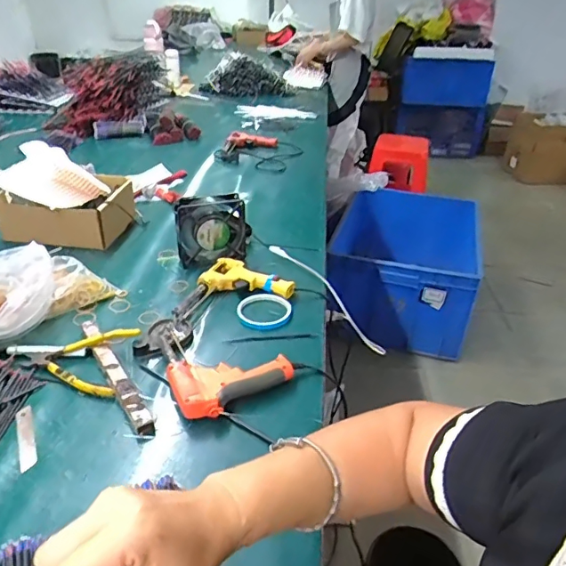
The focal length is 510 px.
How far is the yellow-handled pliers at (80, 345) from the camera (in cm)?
68.0
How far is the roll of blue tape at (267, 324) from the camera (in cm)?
81.1
